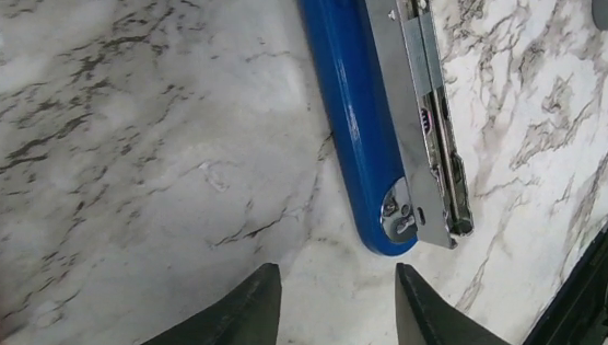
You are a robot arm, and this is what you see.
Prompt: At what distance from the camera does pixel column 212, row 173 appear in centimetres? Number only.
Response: 15.6

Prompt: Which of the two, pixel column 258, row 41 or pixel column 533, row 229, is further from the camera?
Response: pixel column 533, row 229

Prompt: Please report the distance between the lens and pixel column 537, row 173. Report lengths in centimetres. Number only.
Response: 26.3

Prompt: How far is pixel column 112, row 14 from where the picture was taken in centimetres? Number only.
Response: 13.5

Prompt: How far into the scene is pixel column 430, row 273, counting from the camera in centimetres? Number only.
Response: 22.1

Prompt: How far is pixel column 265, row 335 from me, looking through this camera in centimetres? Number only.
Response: 11.3

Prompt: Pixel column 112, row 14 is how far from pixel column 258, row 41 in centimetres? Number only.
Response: 4.3

